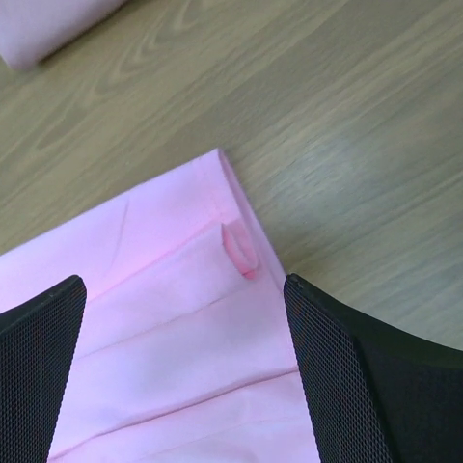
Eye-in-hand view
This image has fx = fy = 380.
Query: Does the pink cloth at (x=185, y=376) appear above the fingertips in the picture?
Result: No.
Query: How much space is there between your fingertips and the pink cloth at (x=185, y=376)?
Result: That's about 112 millimeters.
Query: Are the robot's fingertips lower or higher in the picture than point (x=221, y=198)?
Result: In the picture, the robot's fingertips appear lower than point (x=221, y=198).
